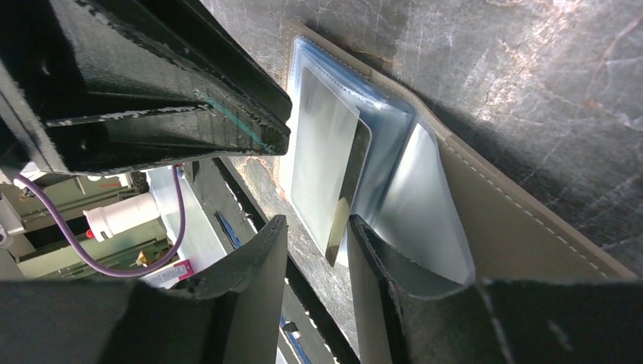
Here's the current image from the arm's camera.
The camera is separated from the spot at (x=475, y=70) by 0.097 meters.
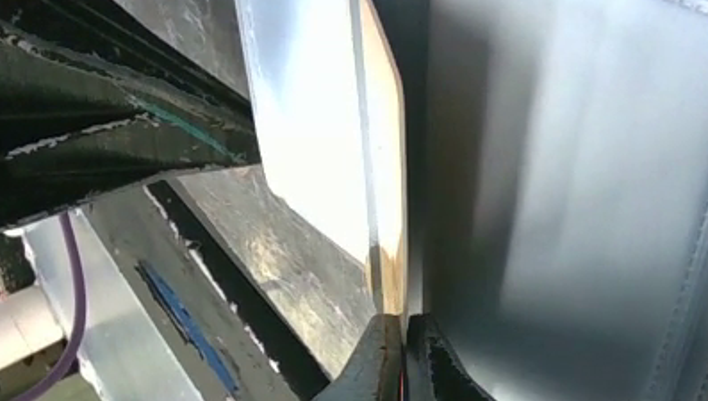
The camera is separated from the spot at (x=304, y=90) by 0.175 meters.
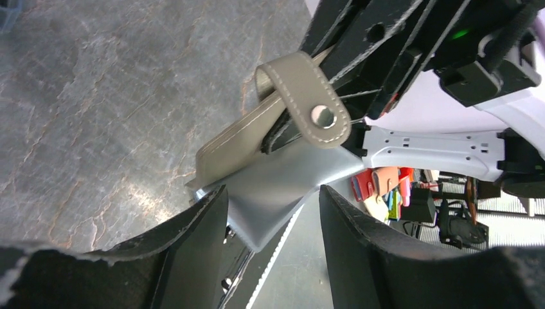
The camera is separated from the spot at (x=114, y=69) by 0.321 meters.
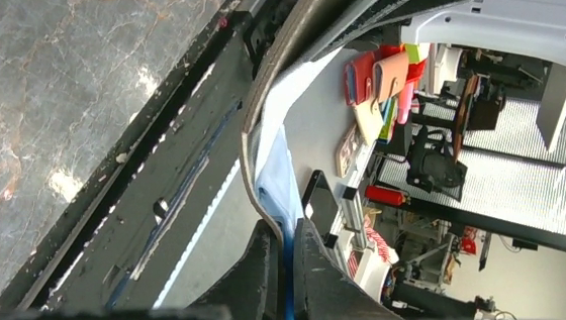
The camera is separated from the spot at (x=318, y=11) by 0.126 meters.
